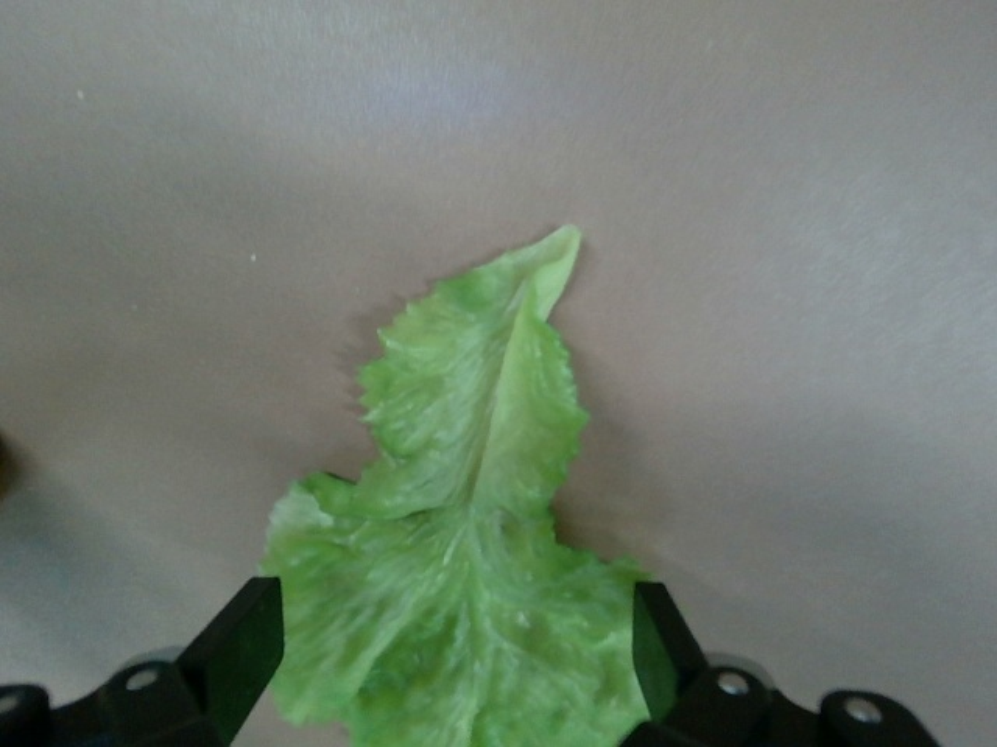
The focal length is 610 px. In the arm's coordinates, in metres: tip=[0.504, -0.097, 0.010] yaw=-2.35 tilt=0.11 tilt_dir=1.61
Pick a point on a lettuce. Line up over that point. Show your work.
Lettuce: pixel (444, 623)
Where the gripper would land: (464, 587)
Gap right in the picture ≈ -0.005 m
Gap up in the picture ≈ -0.012 m
Picture right, in the arm's axes = (cos(yaw), sin(yaw)) = (cos(-2.35), sin(-2.35)) = (-0.703, -0.711)
Picture up, in the arm's axes = (-sin(yaw), cos(yaw)) = (0.711, -0.703)
Move = gap right · picture right + gap up · picture up = -0.005 · (-0.703, -0.711) + (-0.012) · (0.711, -0.703) = (-0.005, 0.012) m
Goal = tip + move = (0.504, -0.097) + (-0.005, 0.012) = (0.499, -0.085) m
Length of the move = √((-0.005)² + 0.012²) = 0.013 m
Already lined up (within 0.02 m)? 0.013 < 0.02, so yes
